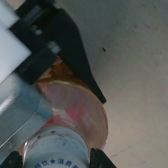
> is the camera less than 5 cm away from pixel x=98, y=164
nope
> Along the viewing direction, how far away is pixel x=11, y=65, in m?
approximately 0.083 m
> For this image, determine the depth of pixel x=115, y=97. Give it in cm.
approximately 27.8 cm
